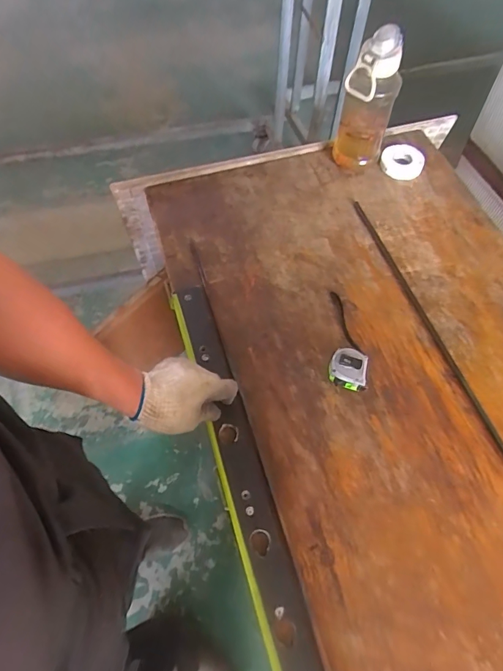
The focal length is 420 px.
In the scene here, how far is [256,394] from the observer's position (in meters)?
0.661

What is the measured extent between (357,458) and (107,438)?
3.366 ft

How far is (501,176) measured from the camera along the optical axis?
4.314 feet

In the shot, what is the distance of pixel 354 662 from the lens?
493mm

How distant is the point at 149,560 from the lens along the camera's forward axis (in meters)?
1.209

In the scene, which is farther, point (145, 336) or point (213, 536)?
point (213, 536)

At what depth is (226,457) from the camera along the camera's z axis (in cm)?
60.9

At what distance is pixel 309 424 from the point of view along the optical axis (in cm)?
63.8

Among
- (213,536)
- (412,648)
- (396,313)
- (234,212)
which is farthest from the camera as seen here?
(213,536)

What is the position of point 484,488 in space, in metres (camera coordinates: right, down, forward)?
(0.326, 0.214, 0.593)

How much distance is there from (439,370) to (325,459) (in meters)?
0.239

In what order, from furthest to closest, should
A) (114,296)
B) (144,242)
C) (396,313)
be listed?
(114,296) > (144,242) > (396,313)

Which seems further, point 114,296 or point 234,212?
point 114,296

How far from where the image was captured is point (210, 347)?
696 mm

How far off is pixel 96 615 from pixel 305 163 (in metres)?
0.857

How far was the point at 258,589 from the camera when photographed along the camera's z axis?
528mm

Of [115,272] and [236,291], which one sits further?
[115,272]

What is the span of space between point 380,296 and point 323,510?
1.210 feet

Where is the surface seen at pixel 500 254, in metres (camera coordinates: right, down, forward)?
(0.460, -0.149, 0.783)

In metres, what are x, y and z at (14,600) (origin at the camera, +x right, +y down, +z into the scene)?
(-0.134, 0.150, 0.241)

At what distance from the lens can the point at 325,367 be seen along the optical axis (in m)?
0.675

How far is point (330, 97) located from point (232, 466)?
5.845ft

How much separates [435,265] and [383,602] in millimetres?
552
